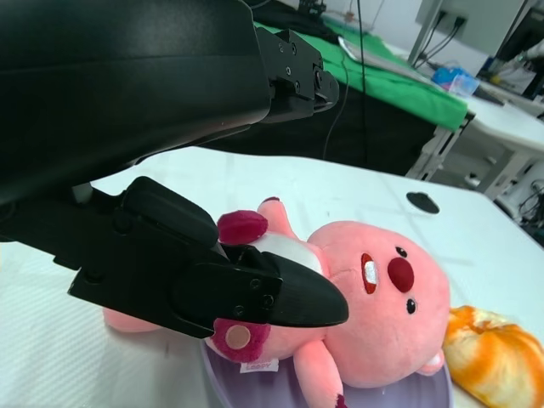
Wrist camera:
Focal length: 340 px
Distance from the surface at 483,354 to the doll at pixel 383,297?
13.5 cm.
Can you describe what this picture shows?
My black gripper is by a pink plush toy that lies on a purple dish on a white table, with a bread-like item beside it and a green-covered table behind.
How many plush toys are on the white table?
One
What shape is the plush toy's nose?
The nose is round.
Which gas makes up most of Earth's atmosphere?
Nitrogen
